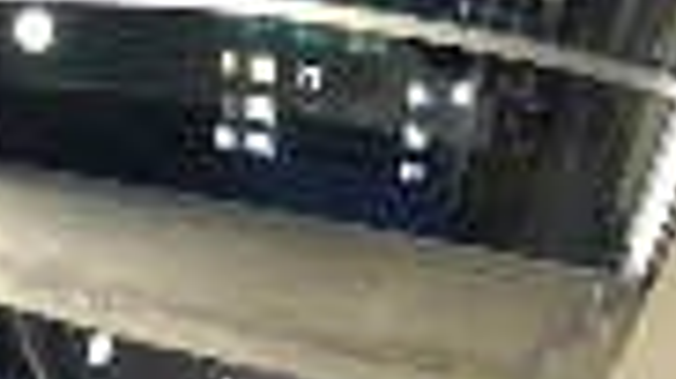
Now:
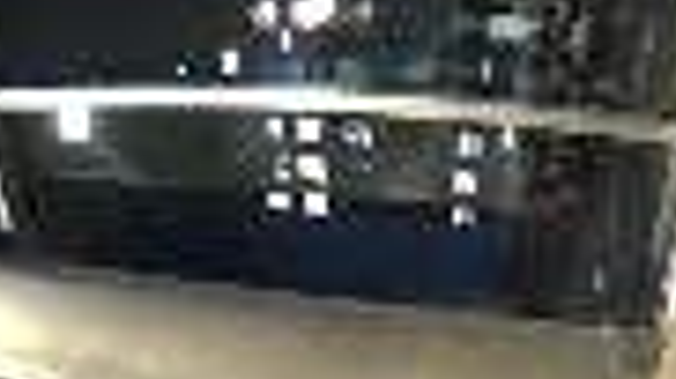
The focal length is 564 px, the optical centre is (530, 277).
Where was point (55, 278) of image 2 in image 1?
[11, 180]
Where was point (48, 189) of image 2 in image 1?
[0, 100]
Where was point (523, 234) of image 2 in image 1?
[481, 172]
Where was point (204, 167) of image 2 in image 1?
[162, 84]
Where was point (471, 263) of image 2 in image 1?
[426, 196]
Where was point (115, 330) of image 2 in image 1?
[68, 236]
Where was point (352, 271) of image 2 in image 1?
[307, 201]
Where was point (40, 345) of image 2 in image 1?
out of view
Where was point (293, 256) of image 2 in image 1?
[248, 181]
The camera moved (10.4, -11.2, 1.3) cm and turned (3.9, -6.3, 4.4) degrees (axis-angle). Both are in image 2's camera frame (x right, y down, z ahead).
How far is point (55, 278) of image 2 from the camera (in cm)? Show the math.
Same point in image 1: (11, 180)
Lens distortion: too large to triangulate
Depth by eye ≈ 194.0 cm
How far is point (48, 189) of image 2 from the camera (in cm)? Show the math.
Same point in image 1: (0, 100)
Lens distortion: too large to triangulate
Depth by eye ≈ 314.6 cm
